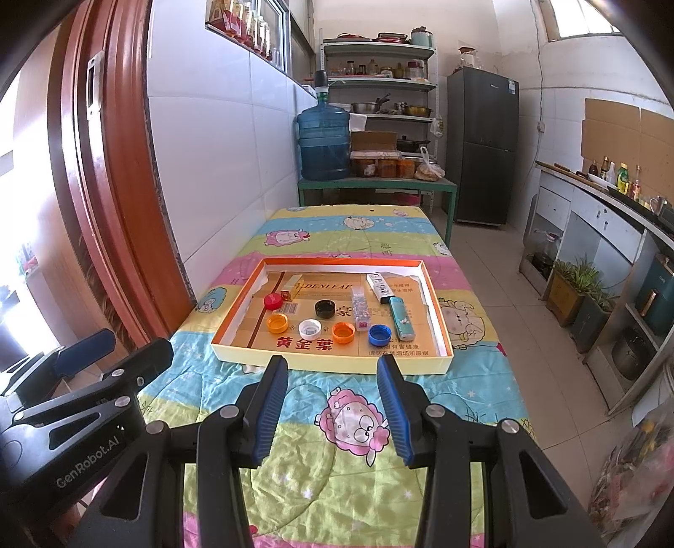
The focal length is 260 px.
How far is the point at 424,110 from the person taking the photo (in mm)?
1710

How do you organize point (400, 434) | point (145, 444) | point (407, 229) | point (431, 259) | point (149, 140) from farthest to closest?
point (407, 229)
point (431, 259)
point (149, 140)
point (400, 434)
point (145, 444)

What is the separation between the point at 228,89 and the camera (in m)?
0.443

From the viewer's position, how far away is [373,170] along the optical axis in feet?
3.980

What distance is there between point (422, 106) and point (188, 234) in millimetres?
2241

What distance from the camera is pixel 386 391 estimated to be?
0.097 metres

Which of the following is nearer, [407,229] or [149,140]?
[149,140]

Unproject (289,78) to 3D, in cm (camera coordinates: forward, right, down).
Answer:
(89.2, -21.0, -102.1)

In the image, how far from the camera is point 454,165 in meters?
1.908

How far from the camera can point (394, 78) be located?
66.65 inches

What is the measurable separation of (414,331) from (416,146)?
7.444 feet

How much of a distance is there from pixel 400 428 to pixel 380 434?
0.190 meters

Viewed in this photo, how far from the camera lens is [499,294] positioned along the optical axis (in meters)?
1.259

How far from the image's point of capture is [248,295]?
1.366ft

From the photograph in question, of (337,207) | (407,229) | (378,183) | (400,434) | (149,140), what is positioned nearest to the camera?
(400,434)

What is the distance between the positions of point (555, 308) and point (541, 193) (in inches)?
26.79

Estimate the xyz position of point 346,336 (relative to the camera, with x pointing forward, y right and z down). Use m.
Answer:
(0.348, 0.017, 0.056)

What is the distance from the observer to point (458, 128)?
65.87 inches

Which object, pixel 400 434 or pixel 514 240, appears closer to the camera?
pixel 400 434

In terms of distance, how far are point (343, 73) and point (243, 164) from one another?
2072 mm

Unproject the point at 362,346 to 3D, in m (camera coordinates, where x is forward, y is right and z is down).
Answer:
(0.335, 0.037, 0.068)

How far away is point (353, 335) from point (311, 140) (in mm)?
1149

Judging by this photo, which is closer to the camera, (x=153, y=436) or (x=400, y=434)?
(x=153, y=436)
